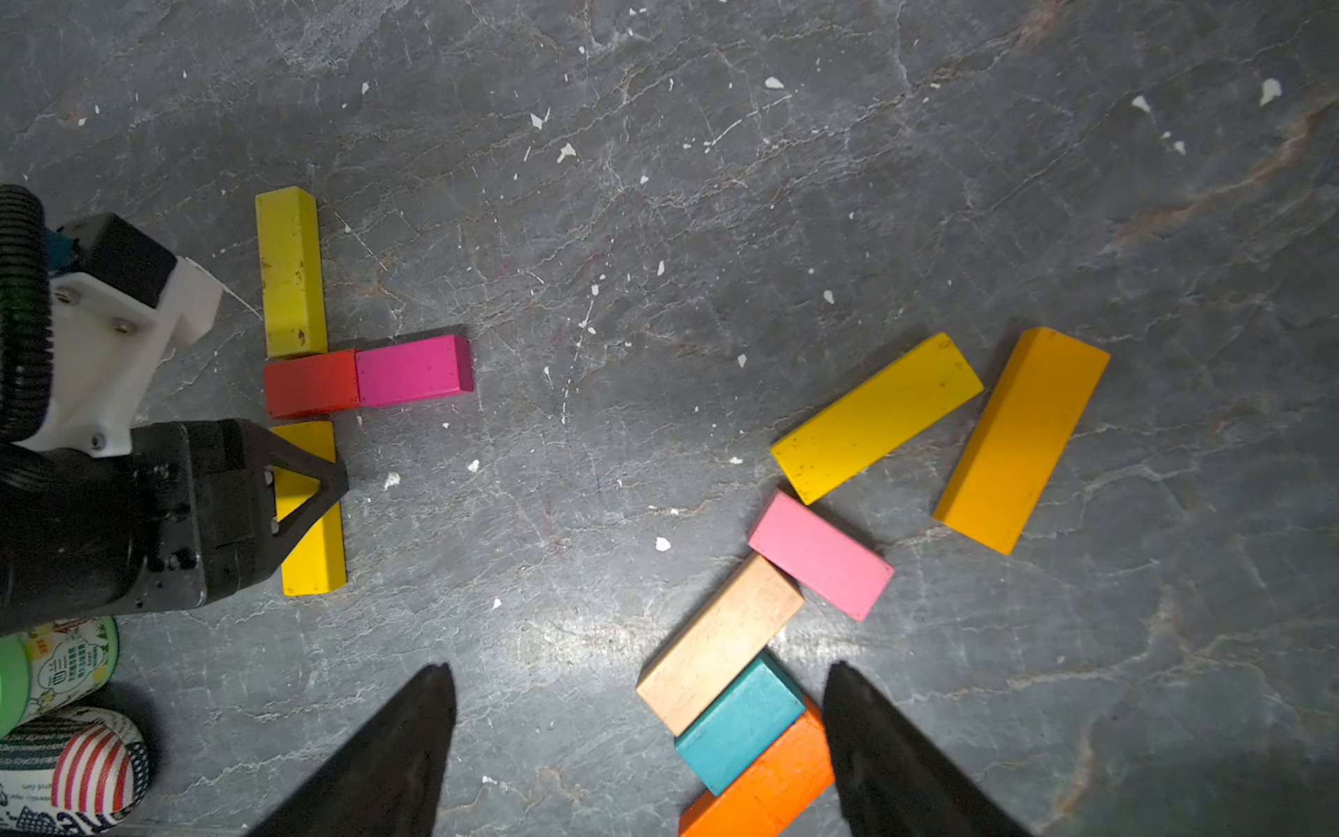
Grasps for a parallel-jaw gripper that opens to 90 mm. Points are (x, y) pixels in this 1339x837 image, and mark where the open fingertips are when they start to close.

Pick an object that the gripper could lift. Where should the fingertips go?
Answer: [[928, 460], [1084, 434]]

